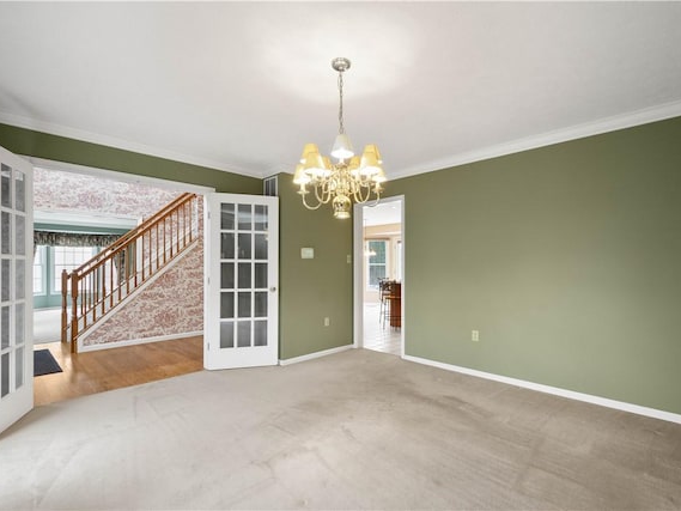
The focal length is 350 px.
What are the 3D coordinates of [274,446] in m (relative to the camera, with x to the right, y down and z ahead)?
(-0.45, 1.34, 2.44)

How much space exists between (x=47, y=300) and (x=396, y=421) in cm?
1141

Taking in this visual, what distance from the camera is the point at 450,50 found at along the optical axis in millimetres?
2089

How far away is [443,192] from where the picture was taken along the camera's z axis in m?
4.29

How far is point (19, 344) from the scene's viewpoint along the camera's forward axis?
9.90 feet

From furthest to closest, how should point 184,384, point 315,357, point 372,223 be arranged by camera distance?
1. point 372,223
2. point 315,357
3. point 184,384

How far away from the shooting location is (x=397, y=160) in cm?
427

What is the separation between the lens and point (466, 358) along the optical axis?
403 cm

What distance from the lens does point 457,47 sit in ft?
6.74

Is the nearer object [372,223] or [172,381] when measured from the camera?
[172,381]

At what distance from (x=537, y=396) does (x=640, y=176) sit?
7.29 feet

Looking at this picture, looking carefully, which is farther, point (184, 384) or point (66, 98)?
point (184, 384)

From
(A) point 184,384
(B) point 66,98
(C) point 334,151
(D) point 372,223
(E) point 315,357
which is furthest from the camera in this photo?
(D) point 372,223

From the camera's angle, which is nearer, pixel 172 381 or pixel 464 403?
pixel 464 403

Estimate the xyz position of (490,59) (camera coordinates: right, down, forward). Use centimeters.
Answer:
(96, -126, 217)

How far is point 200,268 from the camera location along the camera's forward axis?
21.5 ft

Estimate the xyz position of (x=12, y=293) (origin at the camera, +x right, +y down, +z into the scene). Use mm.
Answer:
(-2638, 309, 2921)

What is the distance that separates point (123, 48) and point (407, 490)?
3.11 meters

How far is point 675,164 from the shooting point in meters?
2.74

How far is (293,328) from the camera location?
464 centimetres

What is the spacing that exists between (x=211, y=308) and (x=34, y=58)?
9.11 feet

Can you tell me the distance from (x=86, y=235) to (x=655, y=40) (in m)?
11.8

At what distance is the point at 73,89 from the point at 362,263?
3875 mm
